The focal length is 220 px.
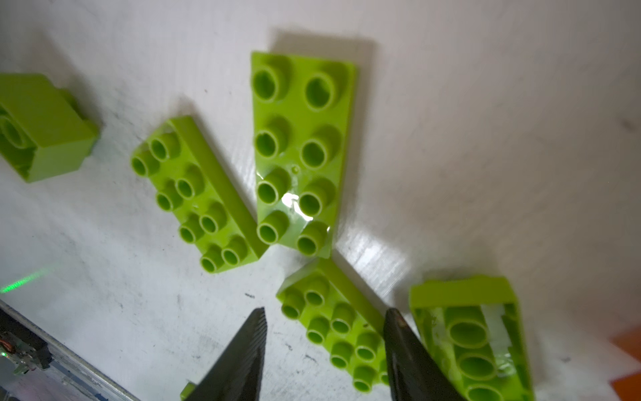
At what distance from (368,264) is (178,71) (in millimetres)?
103

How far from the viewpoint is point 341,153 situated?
0.070 metres

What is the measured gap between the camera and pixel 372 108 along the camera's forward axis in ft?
0.237

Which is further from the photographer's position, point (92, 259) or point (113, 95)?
point (92, 259)

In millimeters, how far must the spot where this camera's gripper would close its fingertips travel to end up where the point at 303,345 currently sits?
49

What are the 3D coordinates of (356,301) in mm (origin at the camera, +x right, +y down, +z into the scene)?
(13, 42, 95)

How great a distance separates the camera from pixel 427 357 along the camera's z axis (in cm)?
7.1

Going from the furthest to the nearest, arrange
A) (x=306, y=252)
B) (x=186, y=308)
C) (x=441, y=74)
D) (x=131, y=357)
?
(x=131, y=357) > (x=186, y=308) > (x=306, y=252) > (x=441, y=74)

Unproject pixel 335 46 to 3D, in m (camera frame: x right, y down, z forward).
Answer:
(0.003, -0.042, 0.068)

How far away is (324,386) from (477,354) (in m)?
0.102

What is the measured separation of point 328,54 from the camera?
7.0 centimetres

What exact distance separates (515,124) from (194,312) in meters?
0.188

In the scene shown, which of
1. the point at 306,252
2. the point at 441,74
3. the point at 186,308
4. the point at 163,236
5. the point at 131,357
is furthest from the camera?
the point at 131,357

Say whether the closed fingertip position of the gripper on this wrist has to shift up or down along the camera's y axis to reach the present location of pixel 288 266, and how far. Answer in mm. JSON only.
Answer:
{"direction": "up", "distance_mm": 19}

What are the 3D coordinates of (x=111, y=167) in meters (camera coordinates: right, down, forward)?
(-0.111, -0.014, 0.115)

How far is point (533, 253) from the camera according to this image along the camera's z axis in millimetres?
76

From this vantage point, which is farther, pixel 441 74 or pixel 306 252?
pixel 306 252

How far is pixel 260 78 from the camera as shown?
6.7cm

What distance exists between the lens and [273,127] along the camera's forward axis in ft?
0.234

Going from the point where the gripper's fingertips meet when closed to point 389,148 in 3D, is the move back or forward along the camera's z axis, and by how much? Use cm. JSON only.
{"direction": "back", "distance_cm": 2.0}

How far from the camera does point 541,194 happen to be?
0.226 feet

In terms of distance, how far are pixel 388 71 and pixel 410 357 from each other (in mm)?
83

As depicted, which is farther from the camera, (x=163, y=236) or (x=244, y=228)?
(x=163, y=236)

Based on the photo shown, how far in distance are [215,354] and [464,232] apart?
0.596 feet

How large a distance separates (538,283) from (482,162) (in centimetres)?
4.9

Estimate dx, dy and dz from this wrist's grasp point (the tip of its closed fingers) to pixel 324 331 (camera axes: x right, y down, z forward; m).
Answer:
(-0.001, 0.005, 0.004)

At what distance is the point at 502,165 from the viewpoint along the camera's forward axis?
0.225ft
